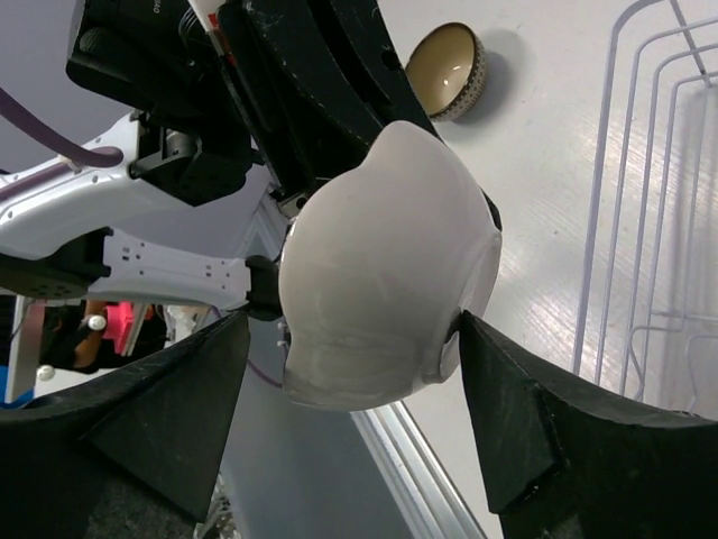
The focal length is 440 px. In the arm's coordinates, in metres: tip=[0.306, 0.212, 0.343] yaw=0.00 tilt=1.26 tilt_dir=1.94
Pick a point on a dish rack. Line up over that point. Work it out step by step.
Dish rack: at (646, 328)
Spot straight below the gripper: (662, 348)
Offset right in the image ≈ -0.006 m
Offset up in the image ≈ 0.016 m
Image right, in the arm's axes = (cos(yaw), sin(yaw)) = (cos(0.00), sin(0.00)) = (1.000, 0.000)
Image up, in the arm's axes = (-sin(yaw), cos(yaw)) = (0.000, 1.000)
Move = offset right × image right + offset up × image up = -0.006 × (1.000, 0.000) + 0.016 × (0.000, 1.000) = (-0.006, 0.016) m
Goal = tip + move = (0.306, 0.212) + (-0.006, 0.016) = (0.300, 0.228) m
Length of the move = √((-0.006)² + 0.016²) = 0.017 m
Lined up to begin with (within 0.02 m)? 0.017 < 0.02, so yes
